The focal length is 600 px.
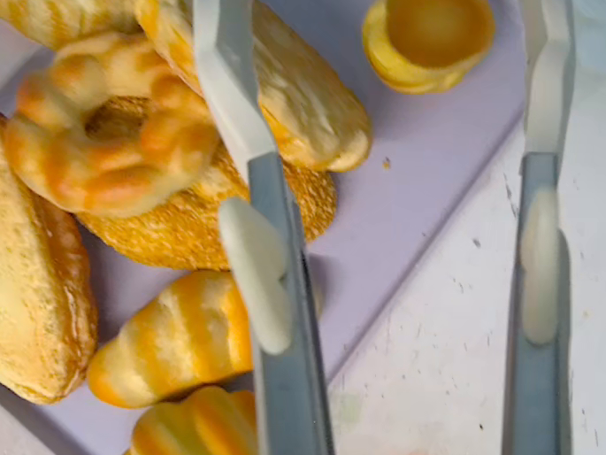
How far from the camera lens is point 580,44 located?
1.279 ft

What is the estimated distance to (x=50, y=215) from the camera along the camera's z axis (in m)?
0.350

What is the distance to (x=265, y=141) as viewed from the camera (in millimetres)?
102

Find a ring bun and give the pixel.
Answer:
(107, 134)

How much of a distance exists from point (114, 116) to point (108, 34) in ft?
0.133

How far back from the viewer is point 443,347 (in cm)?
35.8

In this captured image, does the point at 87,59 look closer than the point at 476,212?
Yes

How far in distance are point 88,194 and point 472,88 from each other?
0.787ft

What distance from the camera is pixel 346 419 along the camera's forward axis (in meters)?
0.356

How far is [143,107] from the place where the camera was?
34.9 cm

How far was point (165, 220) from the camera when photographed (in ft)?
1.103

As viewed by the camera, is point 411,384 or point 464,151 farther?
point 464,151

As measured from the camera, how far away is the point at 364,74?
398 mm

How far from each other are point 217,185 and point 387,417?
0.525ft

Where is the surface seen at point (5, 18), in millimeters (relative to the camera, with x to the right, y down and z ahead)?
(-170, -115, 393)

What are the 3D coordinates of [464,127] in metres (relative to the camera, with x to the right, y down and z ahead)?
(0.108, -0.061, 0.383)

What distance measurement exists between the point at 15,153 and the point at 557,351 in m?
0.297

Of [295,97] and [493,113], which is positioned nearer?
[295,97]
